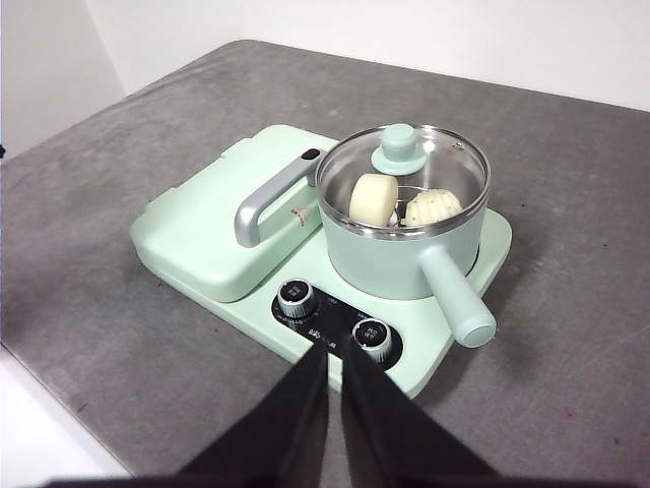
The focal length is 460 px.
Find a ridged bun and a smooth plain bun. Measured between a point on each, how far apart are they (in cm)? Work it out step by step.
Ridged bun: at (434, 207), depth ~ 41.7 cm
Smooth plain bun: at (373, 197), depth ~ 43.7 cm
Gap across the image ~ 5.5 cm
Depth gap = 43.7 - 41.7 = 2.0 cm
Distance = sqrt(gap across the image**2 + depth gap**2) = sqrt(5.5**2 + 2.0**2) = 5.9 cm
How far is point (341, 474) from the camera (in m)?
0.38
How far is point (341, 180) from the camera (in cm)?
44.9
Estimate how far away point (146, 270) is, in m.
0.57
